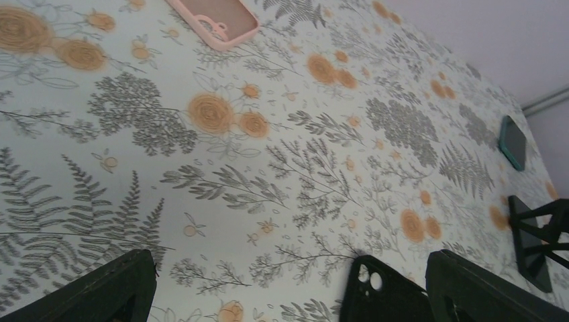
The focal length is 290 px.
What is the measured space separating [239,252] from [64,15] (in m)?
0.23

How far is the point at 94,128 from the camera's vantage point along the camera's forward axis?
205 mm

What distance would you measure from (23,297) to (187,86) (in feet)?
0.59

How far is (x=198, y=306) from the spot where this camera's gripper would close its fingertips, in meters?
0.13

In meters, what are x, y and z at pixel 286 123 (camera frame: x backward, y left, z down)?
(-0.302, -0.001, -0.038)

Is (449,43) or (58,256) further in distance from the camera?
(449,43)

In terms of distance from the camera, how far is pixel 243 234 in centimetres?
23.1

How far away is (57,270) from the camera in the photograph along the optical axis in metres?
0.17

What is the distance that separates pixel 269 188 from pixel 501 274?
0.37m

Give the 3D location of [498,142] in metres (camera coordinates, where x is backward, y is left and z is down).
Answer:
(-0.573, -0.424, -0.035)

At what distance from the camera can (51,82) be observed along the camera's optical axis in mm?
202

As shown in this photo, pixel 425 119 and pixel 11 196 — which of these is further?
pixel 425 119

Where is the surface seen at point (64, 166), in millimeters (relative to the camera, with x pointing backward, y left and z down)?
(-186, 144, 4)

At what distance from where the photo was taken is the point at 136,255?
8.7 centimetres

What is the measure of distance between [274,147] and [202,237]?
109 mm

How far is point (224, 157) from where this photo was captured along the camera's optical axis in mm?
249

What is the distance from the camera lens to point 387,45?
0.49m

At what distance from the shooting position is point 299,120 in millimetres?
313

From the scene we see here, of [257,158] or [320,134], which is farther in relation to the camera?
[320,134]

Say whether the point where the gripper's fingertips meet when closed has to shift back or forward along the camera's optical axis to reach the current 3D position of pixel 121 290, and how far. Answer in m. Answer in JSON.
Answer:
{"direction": "back", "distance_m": 0.018}

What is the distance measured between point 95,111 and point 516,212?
59.1cm

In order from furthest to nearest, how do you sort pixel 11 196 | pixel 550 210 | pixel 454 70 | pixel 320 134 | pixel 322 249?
1. pixel 454 70
2. pixel 550 210
3. pixel 320 134
4. pixel 322 249
5. pixel 11 196

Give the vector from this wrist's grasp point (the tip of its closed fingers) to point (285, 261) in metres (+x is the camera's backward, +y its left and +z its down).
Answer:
(-0.145, 0.002, 0.049)

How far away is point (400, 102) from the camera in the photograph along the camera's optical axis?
17.15 inches

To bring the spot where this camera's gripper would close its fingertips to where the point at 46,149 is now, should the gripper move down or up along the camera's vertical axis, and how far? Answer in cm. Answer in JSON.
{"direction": "up", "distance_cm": 4.1}

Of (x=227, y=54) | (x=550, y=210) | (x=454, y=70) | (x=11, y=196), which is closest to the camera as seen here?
(x=11, y=196)

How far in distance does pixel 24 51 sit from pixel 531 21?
783mm
